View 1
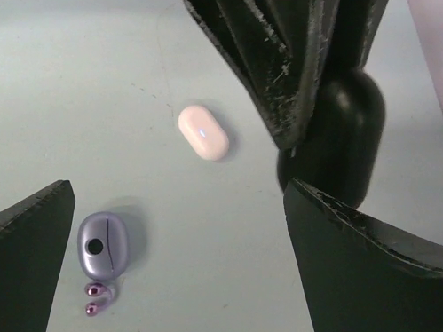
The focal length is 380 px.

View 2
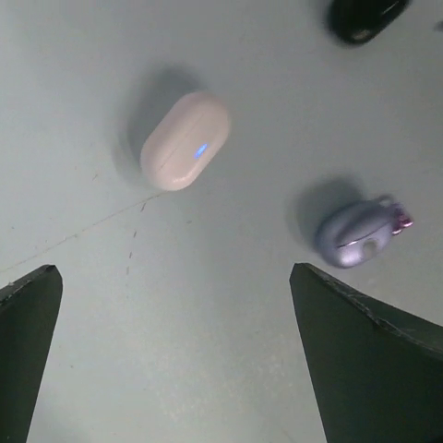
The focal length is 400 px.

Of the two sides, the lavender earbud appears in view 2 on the right.
